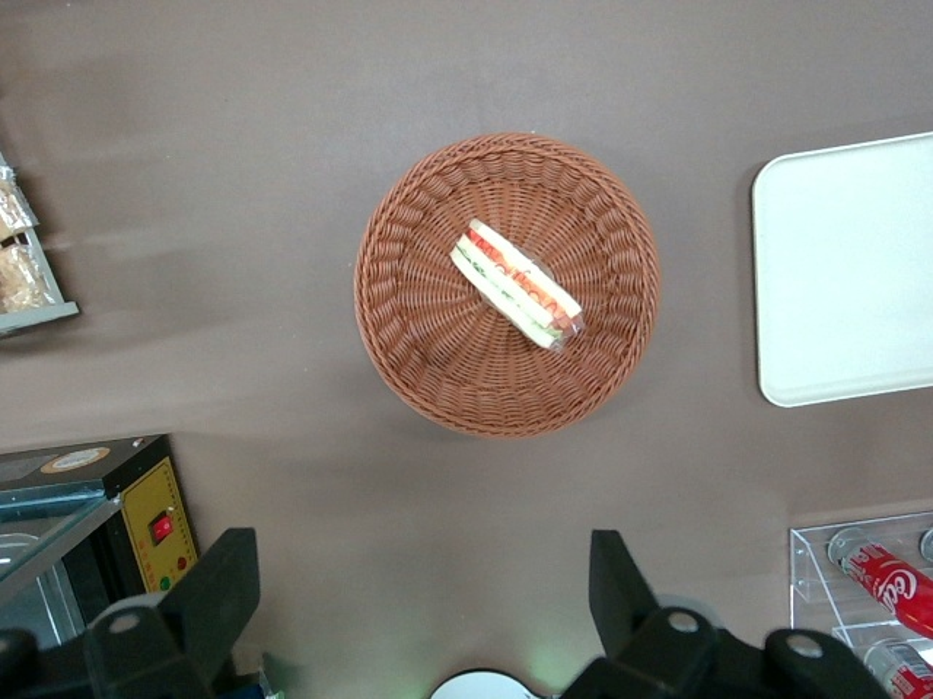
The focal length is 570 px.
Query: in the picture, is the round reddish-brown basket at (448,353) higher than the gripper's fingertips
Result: Yes
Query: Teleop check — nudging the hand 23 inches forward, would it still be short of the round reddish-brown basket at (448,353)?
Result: No
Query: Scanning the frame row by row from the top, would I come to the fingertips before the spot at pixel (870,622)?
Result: Yes
